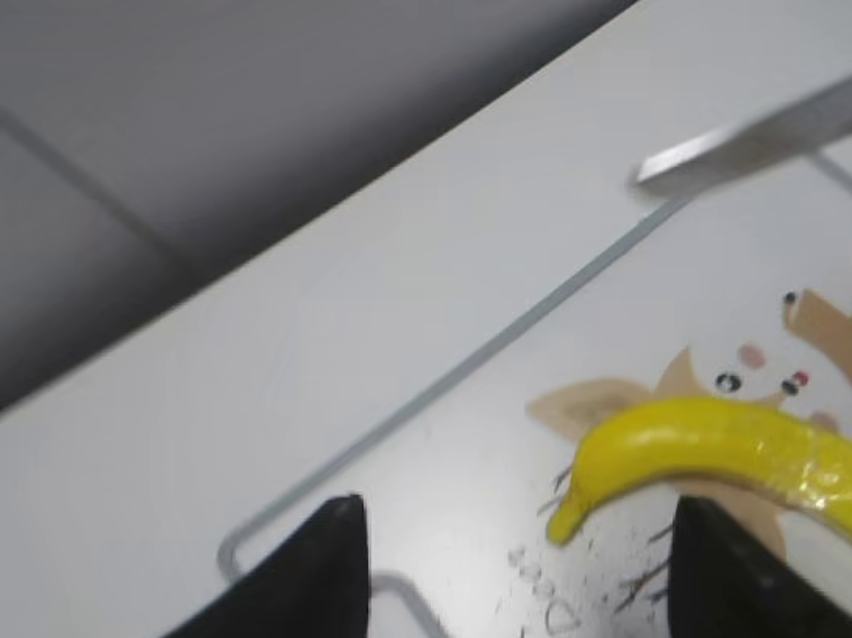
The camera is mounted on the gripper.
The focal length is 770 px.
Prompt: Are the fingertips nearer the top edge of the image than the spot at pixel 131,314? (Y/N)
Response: N.

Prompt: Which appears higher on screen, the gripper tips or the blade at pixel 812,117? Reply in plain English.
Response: In the picture, the blade at pixel 812,117 appears higher than the gripper tips.

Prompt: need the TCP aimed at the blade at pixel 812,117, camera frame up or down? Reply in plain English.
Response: Shift up.

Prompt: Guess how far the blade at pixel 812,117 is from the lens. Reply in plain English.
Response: I'd say 422 millimetres.

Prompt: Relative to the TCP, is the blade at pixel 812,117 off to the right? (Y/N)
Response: Y.

